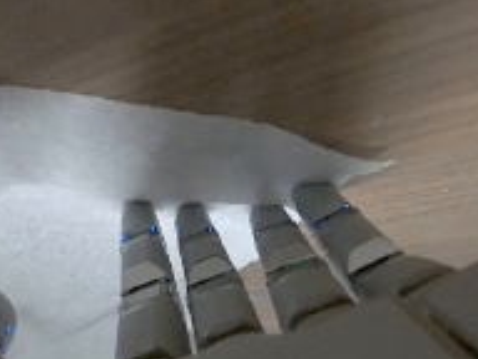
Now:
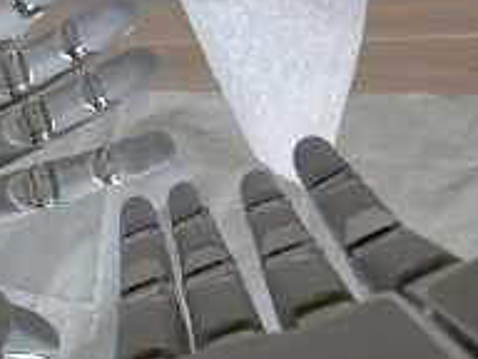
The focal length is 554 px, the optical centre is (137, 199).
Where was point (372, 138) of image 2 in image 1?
out of view
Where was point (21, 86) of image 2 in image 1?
out of view
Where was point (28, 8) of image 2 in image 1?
out of view
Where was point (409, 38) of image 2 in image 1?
out of view
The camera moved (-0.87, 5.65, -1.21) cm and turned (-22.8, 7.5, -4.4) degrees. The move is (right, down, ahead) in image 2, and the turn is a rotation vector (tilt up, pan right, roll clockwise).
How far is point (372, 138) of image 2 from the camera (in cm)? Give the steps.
Match in image 1: out of view, so can't triangulate
Depth ≈ 55.9 cm
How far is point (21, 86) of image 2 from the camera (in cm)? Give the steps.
Match in image 1: out of view, so can't triangulate
Depth ≈ 22.6 cm
